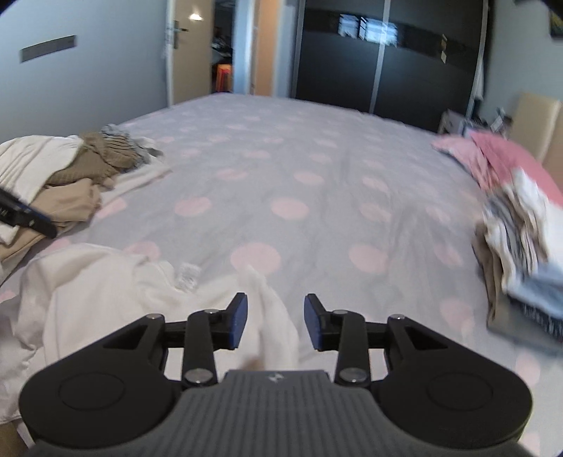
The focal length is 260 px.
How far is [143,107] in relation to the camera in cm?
173.3

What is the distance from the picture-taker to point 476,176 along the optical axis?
0.792 m

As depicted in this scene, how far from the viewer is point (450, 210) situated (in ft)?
1.907

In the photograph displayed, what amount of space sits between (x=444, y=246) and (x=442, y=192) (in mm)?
286

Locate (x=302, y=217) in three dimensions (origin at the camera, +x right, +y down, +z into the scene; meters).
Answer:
(0.044, -0.036, 0.482)

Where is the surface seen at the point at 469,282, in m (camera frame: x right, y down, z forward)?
(0.348, 0.083, 0.383)

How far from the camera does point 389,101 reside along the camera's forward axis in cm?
199.3

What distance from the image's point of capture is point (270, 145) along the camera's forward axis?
773 millimetres

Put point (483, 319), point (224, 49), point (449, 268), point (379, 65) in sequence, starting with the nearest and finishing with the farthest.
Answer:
point (483, 319), point (449, 268), point (379, 65), point (224, 49)

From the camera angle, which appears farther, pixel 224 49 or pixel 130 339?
pixel 224 49

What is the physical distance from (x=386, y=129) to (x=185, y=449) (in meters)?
1.346

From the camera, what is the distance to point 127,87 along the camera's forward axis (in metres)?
1.508

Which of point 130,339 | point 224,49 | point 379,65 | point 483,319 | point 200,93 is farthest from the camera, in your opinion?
point 224,49

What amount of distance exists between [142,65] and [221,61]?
244.5cm

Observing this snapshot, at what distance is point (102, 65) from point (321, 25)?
1842 millimetres

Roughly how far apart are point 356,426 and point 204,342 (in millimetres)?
49

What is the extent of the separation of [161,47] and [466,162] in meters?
2.241

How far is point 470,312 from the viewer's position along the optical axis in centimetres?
33.0

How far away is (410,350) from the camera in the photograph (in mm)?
65

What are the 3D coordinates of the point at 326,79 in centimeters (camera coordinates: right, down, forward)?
(44.4, -145.1, 209.3)

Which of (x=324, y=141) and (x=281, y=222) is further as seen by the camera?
(x=324, y=141)

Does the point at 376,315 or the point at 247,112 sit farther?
the point at 247,112

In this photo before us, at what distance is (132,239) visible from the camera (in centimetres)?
39.3
